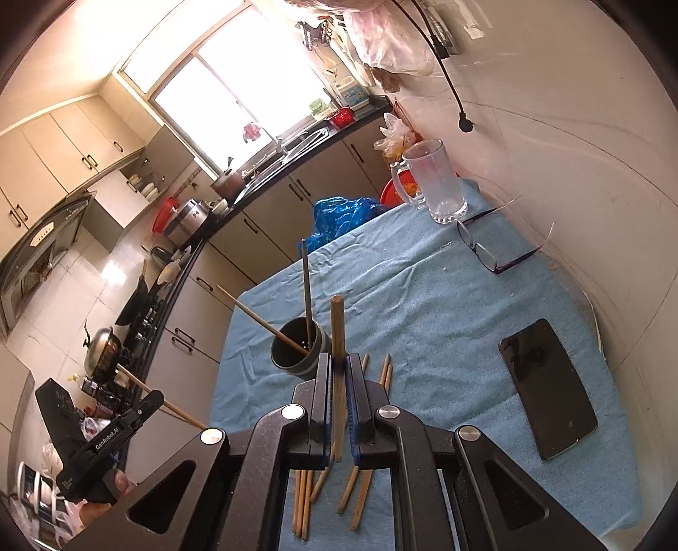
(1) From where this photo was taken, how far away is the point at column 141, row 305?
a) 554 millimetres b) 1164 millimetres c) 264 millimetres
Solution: b
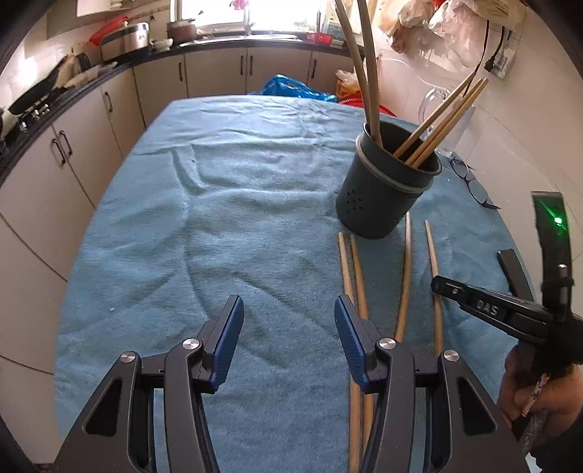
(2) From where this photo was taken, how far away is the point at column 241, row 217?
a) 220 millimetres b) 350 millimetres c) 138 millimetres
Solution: a
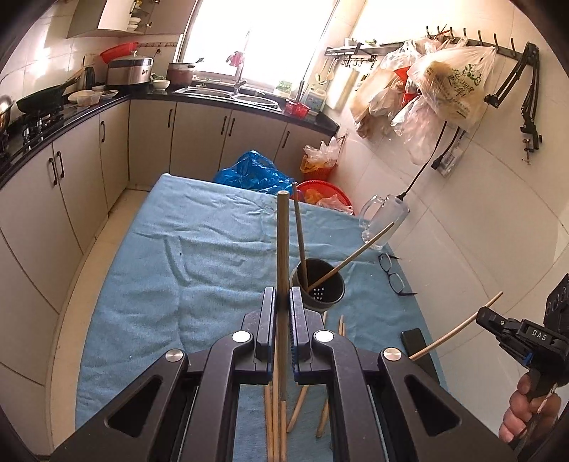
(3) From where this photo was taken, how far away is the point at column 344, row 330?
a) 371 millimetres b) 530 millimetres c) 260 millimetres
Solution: a
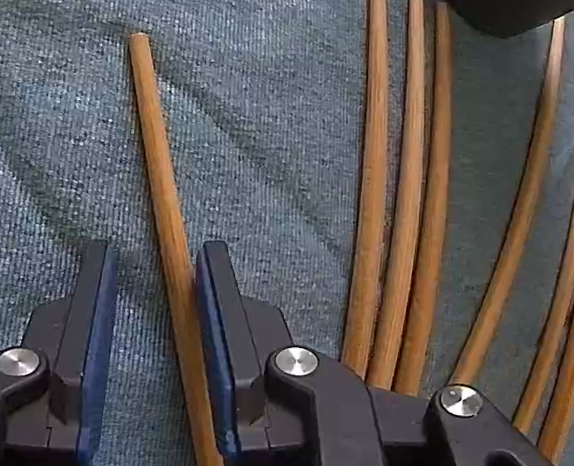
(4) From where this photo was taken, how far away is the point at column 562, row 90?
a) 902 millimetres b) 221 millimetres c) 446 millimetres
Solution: b
